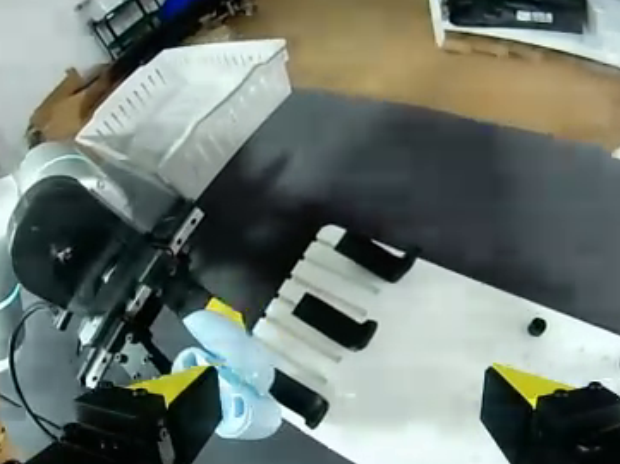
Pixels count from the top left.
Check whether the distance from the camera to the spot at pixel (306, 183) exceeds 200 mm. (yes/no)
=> Yes.
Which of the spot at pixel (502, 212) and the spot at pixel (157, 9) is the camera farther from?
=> The spot at pixel (157, 9).
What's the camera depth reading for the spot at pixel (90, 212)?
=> 179 mm.
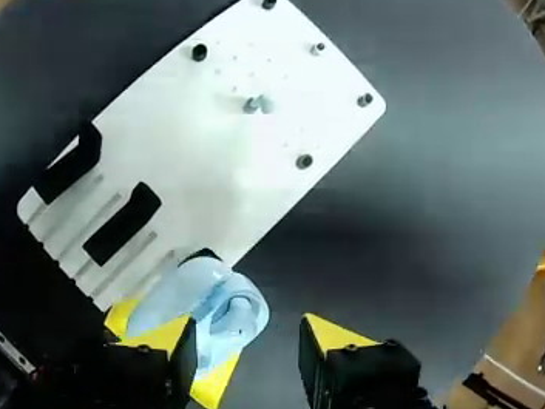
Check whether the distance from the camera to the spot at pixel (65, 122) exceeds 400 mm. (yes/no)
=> No.
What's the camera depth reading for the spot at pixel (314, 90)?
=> 262 mm.
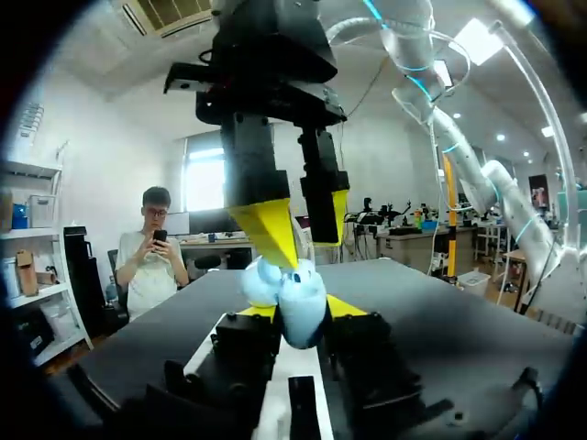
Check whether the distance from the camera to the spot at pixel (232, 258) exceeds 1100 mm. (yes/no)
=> Yes.
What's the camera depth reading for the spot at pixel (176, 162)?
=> 2661 mm.
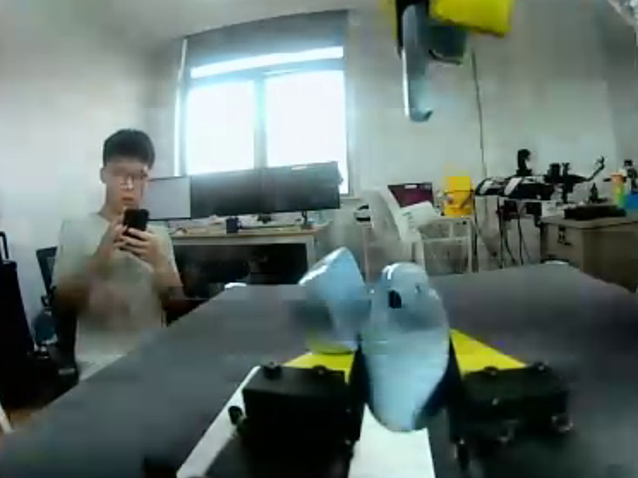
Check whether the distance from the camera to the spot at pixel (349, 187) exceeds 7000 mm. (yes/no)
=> No.
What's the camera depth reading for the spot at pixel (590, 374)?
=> 229 mm.
